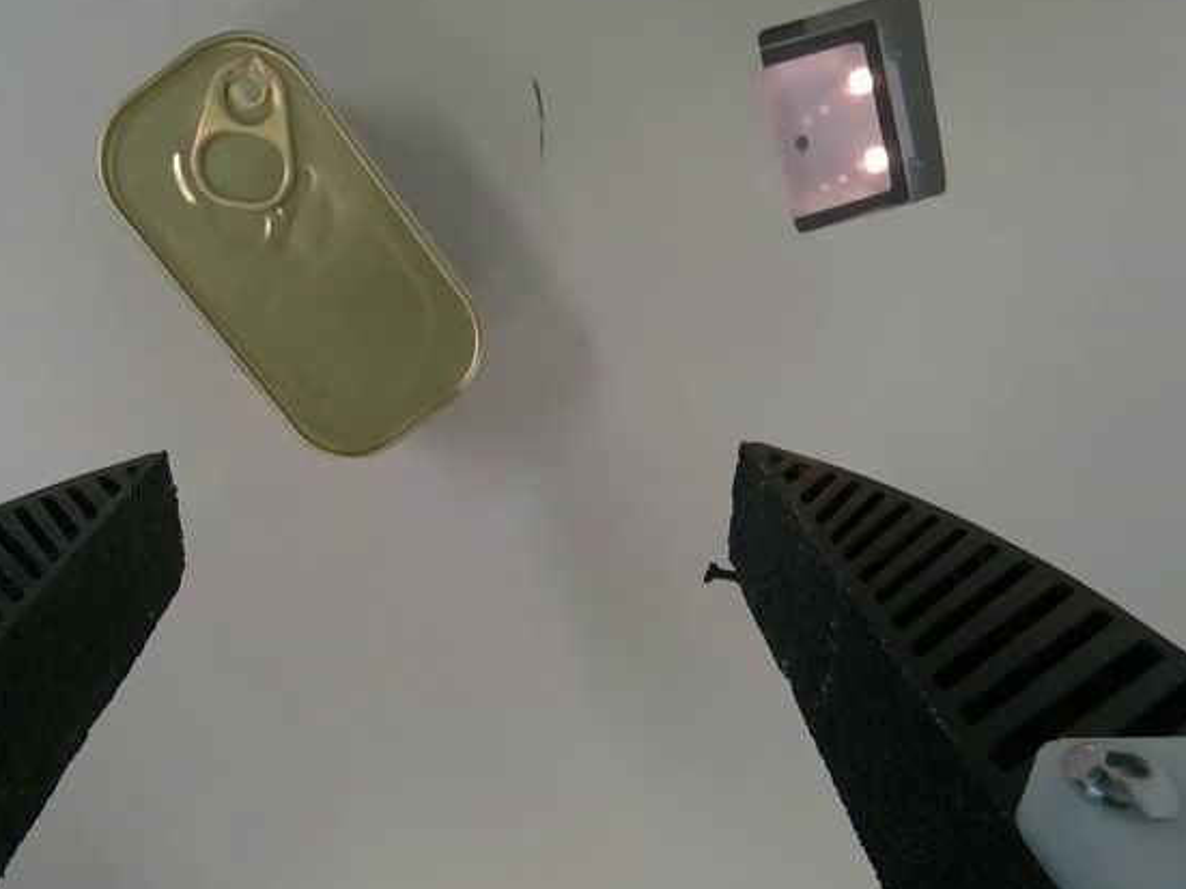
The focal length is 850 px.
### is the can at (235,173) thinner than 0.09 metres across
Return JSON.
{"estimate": true}

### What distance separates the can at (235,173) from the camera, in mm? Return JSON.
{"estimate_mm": 201}

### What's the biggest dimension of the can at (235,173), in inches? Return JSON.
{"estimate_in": 4.0}

